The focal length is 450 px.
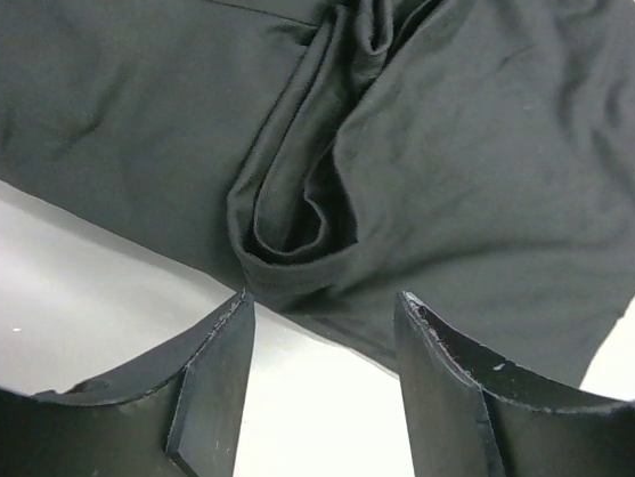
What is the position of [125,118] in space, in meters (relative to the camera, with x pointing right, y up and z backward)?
(-0.070, 0.044, -0.164)

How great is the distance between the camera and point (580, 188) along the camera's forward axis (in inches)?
8.36

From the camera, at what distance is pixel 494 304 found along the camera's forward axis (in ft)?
0.644

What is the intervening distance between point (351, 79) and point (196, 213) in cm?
8.1

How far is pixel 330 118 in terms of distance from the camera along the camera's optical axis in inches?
7.23

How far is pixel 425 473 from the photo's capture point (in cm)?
10.1

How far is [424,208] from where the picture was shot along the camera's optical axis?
198 mm

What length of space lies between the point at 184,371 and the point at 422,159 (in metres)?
0.146

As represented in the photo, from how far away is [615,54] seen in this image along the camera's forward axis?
0.712ft

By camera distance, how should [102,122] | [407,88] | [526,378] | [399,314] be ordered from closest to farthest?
[526,378]
[399,314]
[102,122]
[407,88]

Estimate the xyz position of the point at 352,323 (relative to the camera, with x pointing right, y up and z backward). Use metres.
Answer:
(0.015, -0.037, -0.192)

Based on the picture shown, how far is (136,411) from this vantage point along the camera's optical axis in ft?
0.197

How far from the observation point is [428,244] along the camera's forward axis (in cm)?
19.7

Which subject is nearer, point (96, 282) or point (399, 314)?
point (399, 314)

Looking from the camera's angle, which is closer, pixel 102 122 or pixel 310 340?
pixel 102 122

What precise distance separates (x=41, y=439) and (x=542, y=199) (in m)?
0.215

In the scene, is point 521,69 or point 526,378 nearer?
point 526,378

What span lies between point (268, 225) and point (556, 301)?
0.456ft

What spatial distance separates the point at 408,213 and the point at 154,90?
0.114 m

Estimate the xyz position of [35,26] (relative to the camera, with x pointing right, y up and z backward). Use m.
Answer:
(-0.097, 0.073, -0.154)

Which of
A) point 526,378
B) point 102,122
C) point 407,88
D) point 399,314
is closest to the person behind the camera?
point 526,378

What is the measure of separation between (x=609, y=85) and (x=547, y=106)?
0.112 ft

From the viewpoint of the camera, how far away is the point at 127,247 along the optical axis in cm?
18.1
